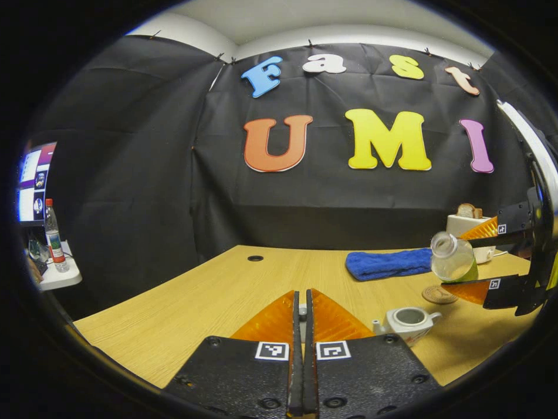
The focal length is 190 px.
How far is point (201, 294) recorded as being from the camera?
1.057 feet

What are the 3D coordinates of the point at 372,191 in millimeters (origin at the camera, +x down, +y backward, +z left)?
(-75, -613, -334)

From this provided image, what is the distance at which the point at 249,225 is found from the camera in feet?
2.52

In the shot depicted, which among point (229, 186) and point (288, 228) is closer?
point (288, 228)

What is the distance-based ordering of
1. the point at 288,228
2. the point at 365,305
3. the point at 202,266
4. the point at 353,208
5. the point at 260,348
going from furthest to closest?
the point at 288,228, the point at 353,208, the point at 202,266, the point at 365,305, the point at 260,348

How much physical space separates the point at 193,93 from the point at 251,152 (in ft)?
1.83

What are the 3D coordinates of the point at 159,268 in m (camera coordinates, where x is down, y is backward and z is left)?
(0.270, -0.640, 0.512)

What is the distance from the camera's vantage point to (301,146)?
0.71 meters

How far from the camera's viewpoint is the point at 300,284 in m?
0.39

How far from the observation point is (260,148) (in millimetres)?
765

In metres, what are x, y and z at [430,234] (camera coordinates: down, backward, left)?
(0.105, -0.542, -0.577)

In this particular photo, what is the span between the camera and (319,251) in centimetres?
66.0

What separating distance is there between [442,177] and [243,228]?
0.86m

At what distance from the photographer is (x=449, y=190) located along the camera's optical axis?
498mm

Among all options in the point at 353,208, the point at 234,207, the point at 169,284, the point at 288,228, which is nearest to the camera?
the point at 169,284

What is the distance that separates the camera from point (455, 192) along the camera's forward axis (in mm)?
488

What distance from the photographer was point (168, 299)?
279mm

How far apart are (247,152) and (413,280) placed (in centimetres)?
79.7

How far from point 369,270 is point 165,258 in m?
0.76

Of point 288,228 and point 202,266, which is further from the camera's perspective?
point 288,228

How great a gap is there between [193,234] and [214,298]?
583 mm

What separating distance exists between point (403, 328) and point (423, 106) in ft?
3.02

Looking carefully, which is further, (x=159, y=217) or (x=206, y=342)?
(x=159, y=217)
